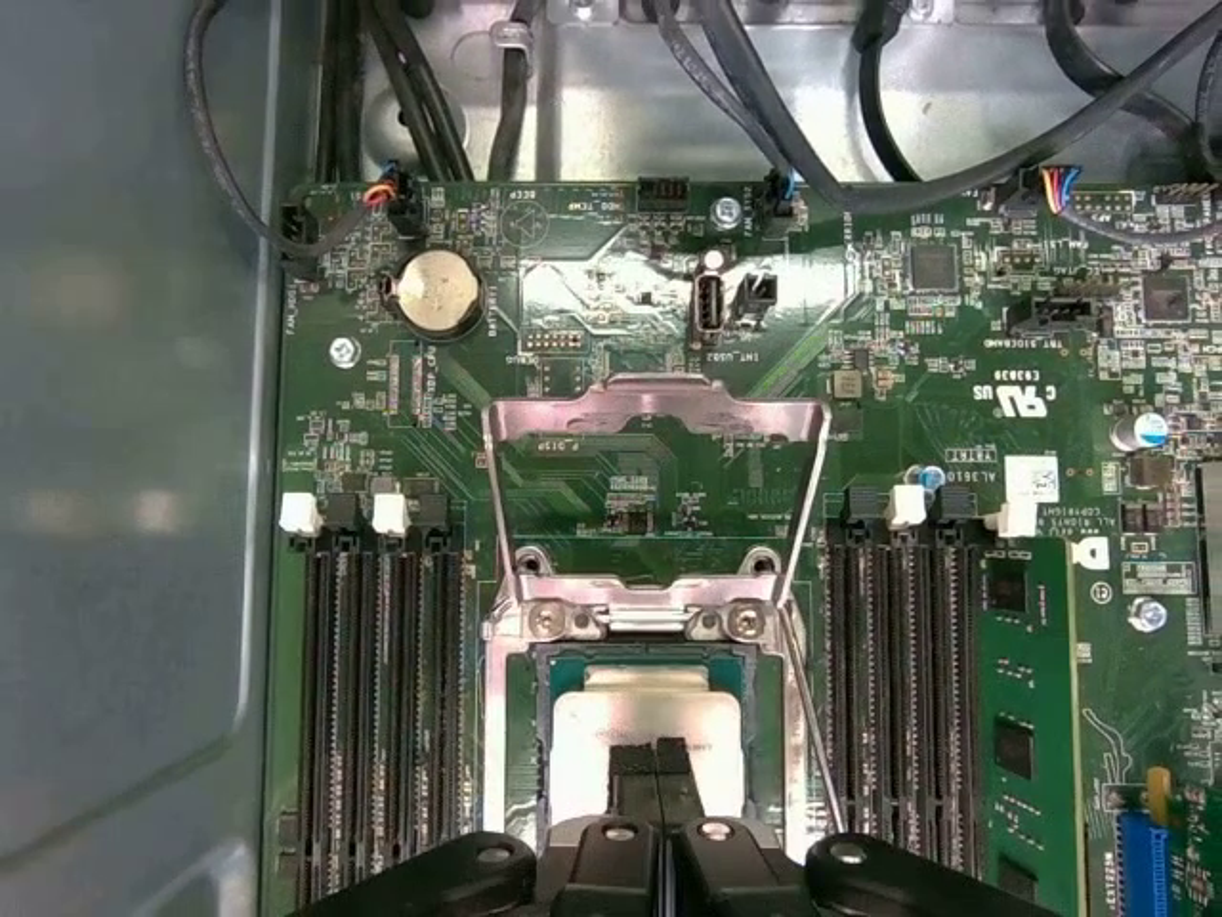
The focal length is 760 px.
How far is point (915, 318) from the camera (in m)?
0.19
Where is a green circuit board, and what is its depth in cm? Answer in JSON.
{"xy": [888, 319], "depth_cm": 18.7}
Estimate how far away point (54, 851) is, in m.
0.12
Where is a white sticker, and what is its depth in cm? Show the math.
Location: (1033, 476)
Endpoints: (1005, 478), (1058, 478)
Size in pixels = 1058 − 1005 = 53 px
True size ≈ 1.3 cm
Distance = focal length × true size / size in pixels = 760 × 1.3 / 53 = 18.6 cm
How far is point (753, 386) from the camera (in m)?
0.18
